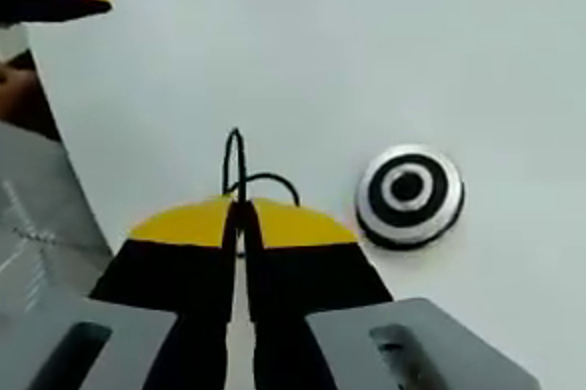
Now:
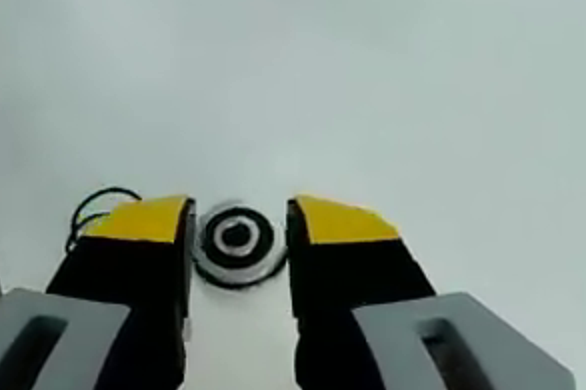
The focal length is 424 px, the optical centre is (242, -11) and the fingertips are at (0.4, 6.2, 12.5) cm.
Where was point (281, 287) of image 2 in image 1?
[459, 238]
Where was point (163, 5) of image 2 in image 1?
out of view
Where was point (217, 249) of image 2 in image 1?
[387, 206]
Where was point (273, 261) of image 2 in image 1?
[450, 208]
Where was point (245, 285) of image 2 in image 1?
[423, 241]
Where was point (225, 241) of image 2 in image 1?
[395, 195]
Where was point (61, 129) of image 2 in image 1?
[168, 131]
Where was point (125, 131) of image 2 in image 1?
[239, 112]
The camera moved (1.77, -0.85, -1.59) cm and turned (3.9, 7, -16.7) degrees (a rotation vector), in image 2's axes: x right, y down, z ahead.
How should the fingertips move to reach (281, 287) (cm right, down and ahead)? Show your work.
In image 1: (459, 238)
Lens distortion: too large to triangulate
Depth by eye ≈ 15.3 cm
Right of the camera ≈ 1.7 cm
Down from the camera ≈ 13.1 cm
From the fingertips = (right, down, depth) - fingertips = (1.7, 13.1, 15.3) - (0.4, 6.2, 12.5) = (1.3, 6.9, 2.8) cm
Between the fingers? no
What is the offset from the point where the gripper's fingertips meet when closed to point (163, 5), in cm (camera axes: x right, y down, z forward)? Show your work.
In image 1: out of view, so can't triangulate
Depth by eye ≈ 37.3 cm
Right of the camera = (x - centre x) · depth / focal length = (163 - 242) · 37.3 / 424 = -6.9 cm
Down from the camera = (y - centre y) · depth / focal length = (5 - (-11)) · 37.3 / 424 = 1.4 cm
From the fingertips = (right, down, depth) - fingertips = (-6.9, 1.4, 37.3) - (0.4, 6.2, 12.5) = (-7.3, -4.8, 24.8) cm
Between the fingers? no
